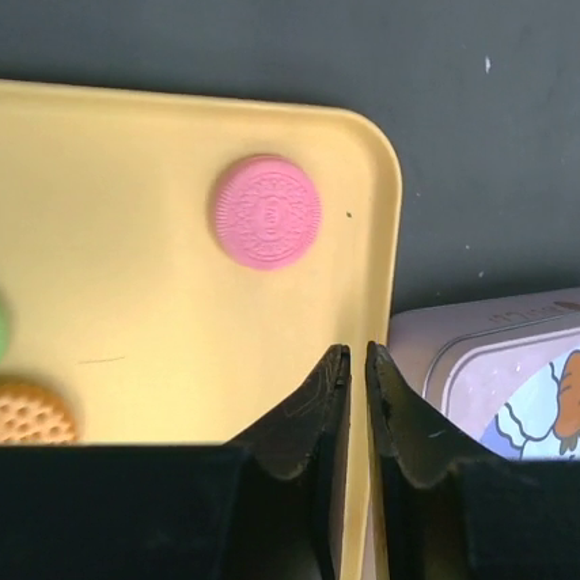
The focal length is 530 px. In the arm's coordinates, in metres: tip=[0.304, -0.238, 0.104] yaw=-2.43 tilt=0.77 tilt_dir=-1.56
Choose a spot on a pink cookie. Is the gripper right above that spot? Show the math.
Pink cookie: pixel (266, 212)
Where the gripper would land: (248, 282)
Error right in the picture ≈ 0.007 m
Error up in the picture ≈ 0.030 m
Picture right, in the arm's axes = (cos(yaw), sin(yaw)) = (cos(-2.43), sin(-2.43)) = (-0.757, -0.653)
Picture up, in the arm's axes = (-sin(yaw), cos(yaw)) = (0.653, -0.757)
Move = error right × picture right + error up × picture up = 0.007 × (-0.757, -0.653) + 0.030 × (0.653, -0.757) = (0.014, -0.027) m
Target = tip + move = (0.304, -0.238) + (0.014, -0.027) = (0.318, -0.265) m
Distance to move = √(0.014² + (-0.027)²) = 0.030 m
Lined up (within 0.02 m)? 0.030 ≥ 0.02, so no
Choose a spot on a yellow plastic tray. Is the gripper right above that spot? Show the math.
Yellow plastic tray: pixel (64, 193)
Where the gripper would land: (248, 282)
Error right in the picture ≈ -0.062 m
Error up in the picture ≈ 0.042 m
Picture right, in the arm's axes = (cos(yaw), sin(yaw)) = (cos(-2.43), sin(-2.43)) = (-0.757, -0.653)
Picture up, in the arm's axes = (-sin(yaw), cos(yaw)) = (0.653, -0.757)
Move = error right × picture right + error up × picture up = -0.062 × (-0.757, -0.653) + 0.042 × (0.653, -0.757) = (0.074, 0.009) m
Target = tip + move = (0.304, -0.238) + (0.074, 0.009) = (0.378, -0.229) m
Distance to move = √(0.074² + 0.009²) = 0.075 m
Lined up (within 0.02 m)? 0.075 ≥ 0.02, so no
